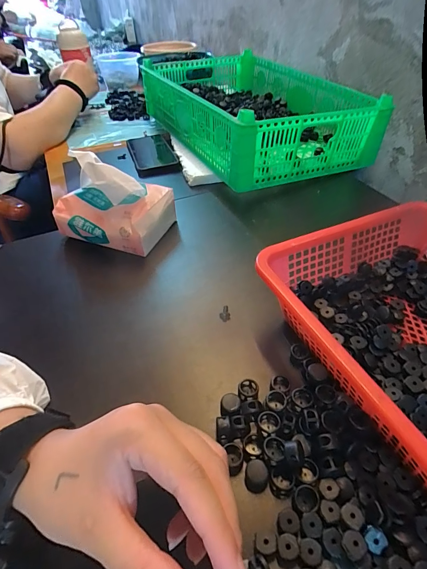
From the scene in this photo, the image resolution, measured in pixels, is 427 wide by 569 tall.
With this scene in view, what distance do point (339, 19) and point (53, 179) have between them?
0.656 m

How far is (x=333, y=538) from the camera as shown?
7.84 inches

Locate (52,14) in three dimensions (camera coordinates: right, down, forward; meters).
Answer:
(-0.857, -1.439, 1.726)

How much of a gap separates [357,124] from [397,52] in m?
0.152

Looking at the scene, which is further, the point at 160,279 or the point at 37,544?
the point at 160,279

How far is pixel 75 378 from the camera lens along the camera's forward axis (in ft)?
0.989

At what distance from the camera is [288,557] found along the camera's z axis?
0.194 meters

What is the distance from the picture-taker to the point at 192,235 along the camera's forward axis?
17.76 inches

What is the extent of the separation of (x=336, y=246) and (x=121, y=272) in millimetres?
254

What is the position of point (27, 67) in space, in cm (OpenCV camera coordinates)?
(-77.6, -90.9, 135.3)

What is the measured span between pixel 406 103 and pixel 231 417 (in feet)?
1.948

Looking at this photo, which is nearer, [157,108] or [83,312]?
[83,312]

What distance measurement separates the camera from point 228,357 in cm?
30.7

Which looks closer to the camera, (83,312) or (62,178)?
(83,312)

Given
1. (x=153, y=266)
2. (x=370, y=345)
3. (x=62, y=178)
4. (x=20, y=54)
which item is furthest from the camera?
(x=20, y=54)

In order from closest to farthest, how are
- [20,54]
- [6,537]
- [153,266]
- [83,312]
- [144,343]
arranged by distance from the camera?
1. [6,537]
2. [144,343]
3. [83,312]
4. [153,266]
5. [20,54]

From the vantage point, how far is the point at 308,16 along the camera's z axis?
68.0 centimetres

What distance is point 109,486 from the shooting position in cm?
15.8

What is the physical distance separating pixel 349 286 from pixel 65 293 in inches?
12.79

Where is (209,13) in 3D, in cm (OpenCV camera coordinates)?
(-1.4, -86.7, 103.3)

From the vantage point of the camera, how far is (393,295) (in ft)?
1.141

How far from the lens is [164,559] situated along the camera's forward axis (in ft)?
0.467

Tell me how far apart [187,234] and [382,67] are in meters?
0.473
